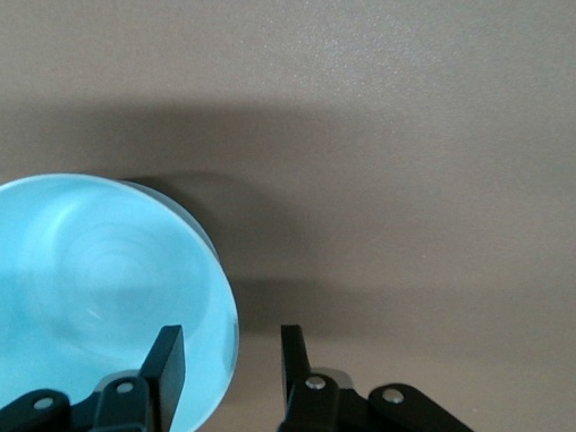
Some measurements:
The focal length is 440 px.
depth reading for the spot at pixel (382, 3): 18.0cm
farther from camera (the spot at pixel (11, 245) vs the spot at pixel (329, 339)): The spot at pixel (329, 339)
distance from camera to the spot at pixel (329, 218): 20.2cm
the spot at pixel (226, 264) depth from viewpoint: 20.7cm
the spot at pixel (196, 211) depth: 20.1cm
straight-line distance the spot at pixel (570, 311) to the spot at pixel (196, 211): 18.2cm
